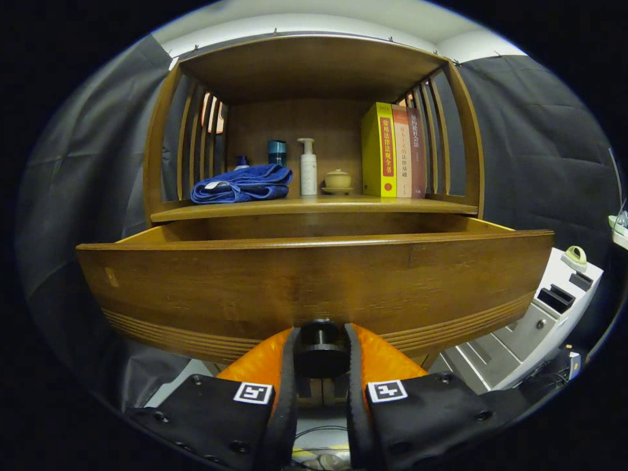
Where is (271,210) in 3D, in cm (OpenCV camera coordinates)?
(-5.9, -4.0, 28.7)

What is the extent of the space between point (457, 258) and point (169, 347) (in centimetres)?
26.9

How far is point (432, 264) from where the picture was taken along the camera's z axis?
12.1 cm

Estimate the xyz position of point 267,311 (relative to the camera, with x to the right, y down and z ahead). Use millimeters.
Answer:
(-31, 57, 128)

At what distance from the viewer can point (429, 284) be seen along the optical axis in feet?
0.412

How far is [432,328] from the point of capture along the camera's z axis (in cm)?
13.7

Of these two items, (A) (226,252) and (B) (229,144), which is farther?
(B) (229,144)

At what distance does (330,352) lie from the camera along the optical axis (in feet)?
0.314

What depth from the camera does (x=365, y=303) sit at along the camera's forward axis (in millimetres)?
128

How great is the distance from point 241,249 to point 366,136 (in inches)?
24.64

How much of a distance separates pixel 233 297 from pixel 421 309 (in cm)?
13.2

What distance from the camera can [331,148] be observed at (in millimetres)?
667

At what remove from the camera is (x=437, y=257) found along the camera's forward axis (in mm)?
120

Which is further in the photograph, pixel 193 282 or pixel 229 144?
pixel 229 144

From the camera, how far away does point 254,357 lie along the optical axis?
0.091m

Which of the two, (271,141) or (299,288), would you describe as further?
(271,141)

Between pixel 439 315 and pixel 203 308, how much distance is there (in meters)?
0.181
